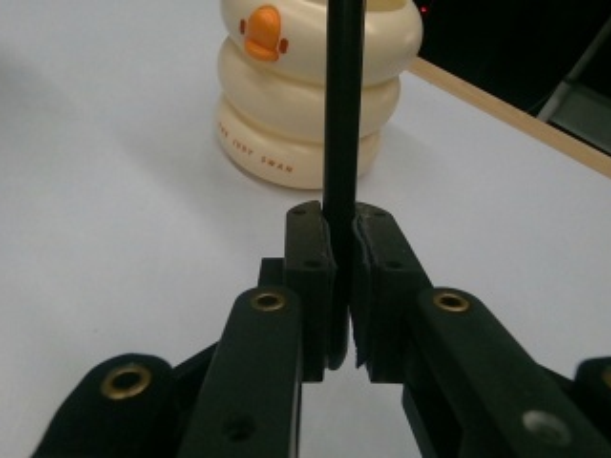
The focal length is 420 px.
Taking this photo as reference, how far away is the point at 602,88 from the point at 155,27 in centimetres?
149.6

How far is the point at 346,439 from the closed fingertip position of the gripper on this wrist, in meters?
0.080

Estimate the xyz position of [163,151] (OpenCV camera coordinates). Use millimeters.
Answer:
(-83, -45, 241)

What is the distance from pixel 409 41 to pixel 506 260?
0.427ft

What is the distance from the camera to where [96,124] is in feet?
0.805

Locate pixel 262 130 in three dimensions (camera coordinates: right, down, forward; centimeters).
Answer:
(-2.2, -5.1, 21.5)

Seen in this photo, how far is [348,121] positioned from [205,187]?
0.161 metres

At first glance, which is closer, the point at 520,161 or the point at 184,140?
the point at 184,140

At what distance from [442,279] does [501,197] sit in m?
0.098

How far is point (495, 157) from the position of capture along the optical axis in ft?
1.020

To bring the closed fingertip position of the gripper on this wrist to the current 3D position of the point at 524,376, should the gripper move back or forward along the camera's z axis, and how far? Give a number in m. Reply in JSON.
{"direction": "back", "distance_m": 0.064}

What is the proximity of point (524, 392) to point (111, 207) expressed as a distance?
0.658 feet

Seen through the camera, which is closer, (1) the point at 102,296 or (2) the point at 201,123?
(1) the point at 102,296

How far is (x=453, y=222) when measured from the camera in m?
0.248

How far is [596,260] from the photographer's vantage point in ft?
0.818

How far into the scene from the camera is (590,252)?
25.4 cm

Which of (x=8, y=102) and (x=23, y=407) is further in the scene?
(x=8, y=102)

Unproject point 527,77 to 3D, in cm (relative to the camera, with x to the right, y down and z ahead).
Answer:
(79.5, -54.3, 147.9)

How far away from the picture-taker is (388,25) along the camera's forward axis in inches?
7.26

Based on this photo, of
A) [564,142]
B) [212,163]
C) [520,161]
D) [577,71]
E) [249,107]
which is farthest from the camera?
[577,71]

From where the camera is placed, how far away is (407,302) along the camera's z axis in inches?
2.69

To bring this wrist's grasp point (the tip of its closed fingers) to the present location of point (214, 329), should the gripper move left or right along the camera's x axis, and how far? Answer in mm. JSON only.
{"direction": "left", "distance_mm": 45}

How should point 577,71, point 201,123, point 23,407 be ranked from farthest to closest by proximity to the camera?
point 577,71 > point 201,123 > point 23,407

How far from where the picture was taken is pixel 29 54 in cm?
28.2

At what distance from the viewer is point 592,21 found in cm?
129.5

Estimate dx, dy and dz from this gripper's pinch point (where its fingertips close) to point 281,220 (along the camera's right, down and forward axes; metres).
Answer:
(-0.021, -0.011, 0.109)
